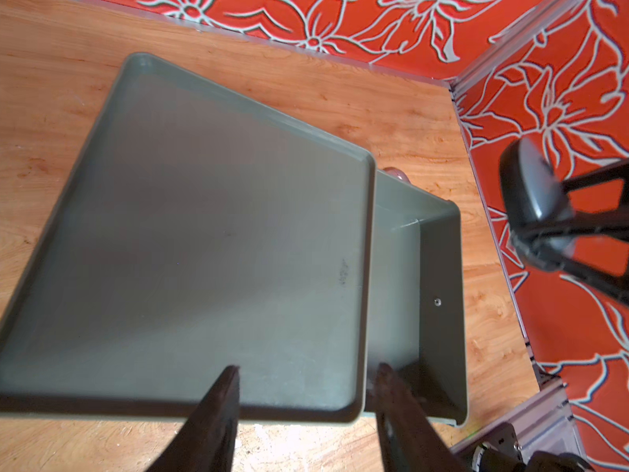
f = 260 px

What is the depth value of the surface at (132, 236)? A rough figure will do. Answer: The depth is 152 mm.
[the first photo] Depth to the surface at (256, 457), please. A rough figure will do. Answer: 335 mm.
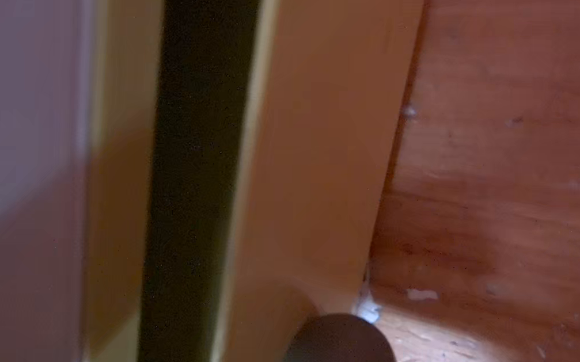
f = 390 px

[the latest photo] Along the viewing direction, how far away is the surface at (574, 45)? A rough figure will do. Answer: The depth is 86 mm.
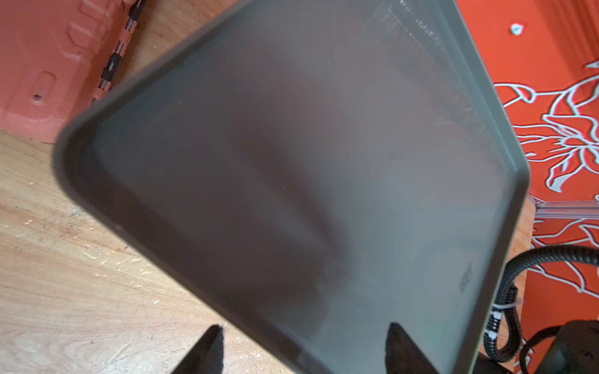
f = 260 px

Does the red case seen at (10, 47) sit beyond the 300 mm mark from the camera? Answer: No
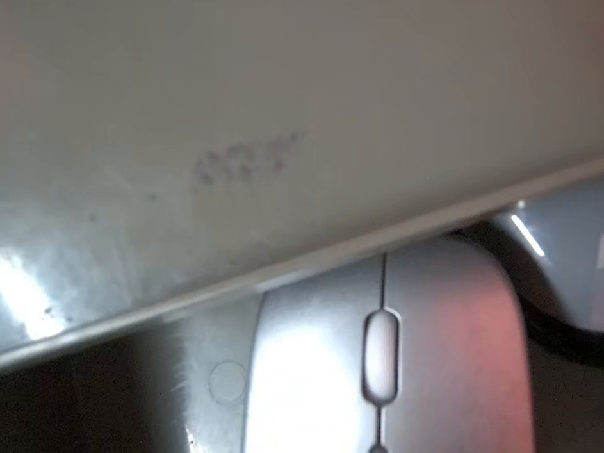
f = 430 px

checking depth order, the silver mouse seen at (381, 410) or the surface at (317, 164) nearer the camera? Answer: The surface at (317, 164) is nearer the lens.
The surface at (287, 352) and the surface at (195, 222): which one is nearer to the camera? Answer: Pretty sure it's the surface at (195, 222).
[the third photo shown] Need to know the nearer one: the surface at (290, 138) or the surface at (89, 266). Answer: The surface at (290, 138).
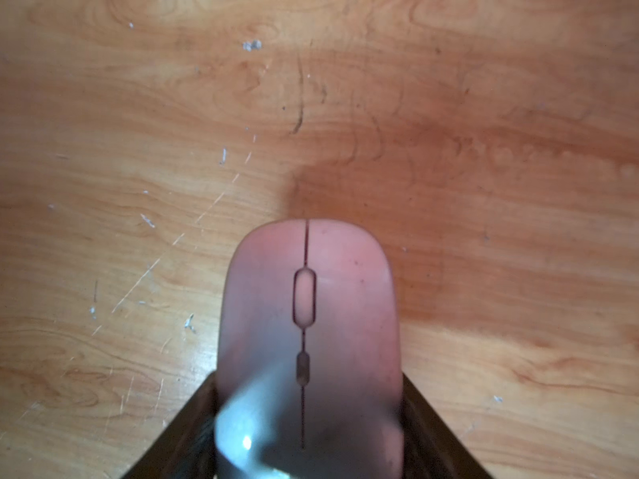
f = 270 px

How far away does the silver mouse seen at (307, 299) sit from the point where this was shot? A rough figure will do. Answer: Maybe 77 mm.
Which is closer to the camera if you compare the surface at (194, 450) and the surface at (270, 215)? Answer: That would be the surface at (194, 450).
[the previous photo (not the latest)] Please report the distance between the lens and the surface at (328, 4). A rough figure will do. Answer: Somewhere near 66 mm.
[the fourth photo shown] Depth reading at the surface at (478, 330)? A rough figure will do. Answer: Somewhere near 84 mm.
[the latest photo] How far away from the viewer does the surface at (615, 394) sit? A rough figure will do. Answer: The camera is 115 mm from the surface at (615, 394).
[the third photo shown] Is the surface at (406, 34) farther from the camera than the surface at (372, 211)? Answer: Yes
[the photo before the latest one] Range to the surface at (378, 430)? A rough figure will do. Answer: The camera is 85 mm from the surface at (378, 430).
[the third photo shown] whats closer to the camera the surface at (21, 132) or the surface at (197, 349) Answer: The surface at (197, 349) is closest.
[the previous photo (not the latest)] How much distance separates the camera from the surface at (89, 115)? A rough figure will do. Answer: That's 72 mm.
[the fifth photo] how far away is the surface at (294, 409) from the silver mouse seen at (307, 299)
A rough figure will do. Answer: 26 mm or so.
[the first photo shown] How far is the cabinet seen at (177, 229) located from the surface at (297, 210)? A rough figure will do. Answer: About 83 mm, straight-line.
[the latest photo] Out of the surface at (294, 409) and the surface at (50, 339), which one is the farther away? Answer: The more distant is the surface at (50, 339).
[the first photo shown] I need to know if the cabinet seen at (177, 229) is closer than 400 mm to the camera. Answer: Yes
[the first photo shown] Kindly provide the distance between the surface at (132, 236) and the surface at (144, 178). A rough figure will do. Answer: Roughly 35 mm.
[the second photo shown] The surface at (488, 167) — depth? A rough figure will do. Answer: About 99 mm from the camera.
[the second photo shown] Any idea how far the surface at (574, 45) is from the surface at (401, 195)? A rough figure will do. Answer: About 58 mm.
